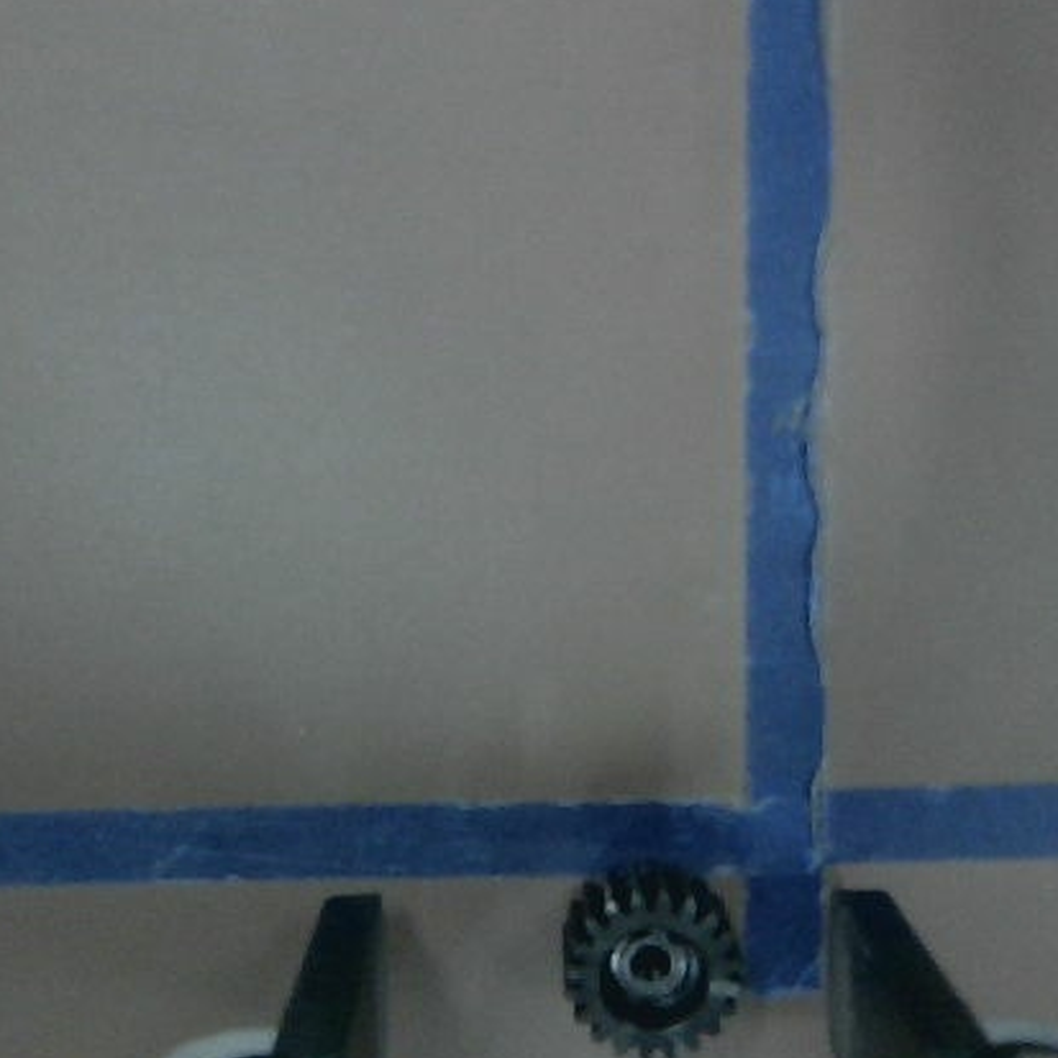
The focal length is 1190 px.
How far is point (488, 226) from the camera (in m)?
0.143
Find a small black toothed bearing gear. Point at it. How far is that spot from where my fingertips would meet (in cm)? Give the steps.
Where the fingertips would meet: pixel (603, 950), depth ≈ 16.0 cm
Small black toothed bearing gear: pixel (649, 944), depth ≈ 14.6 cm
Ahead = object depth - fingertip depth = 14.6 - 16.0 = -1.4 cm
Right of the fingertips ≈ 0.4 cm
Down from the fingertips ≈ -0.6 cm
Total distance = √(ahead² + right² + down²) = √((-1.4)² + 0.4² + (-0.6)²) = 1.6 cm
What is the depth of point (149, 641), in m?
0.150
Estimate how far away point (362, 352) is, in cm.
14.5
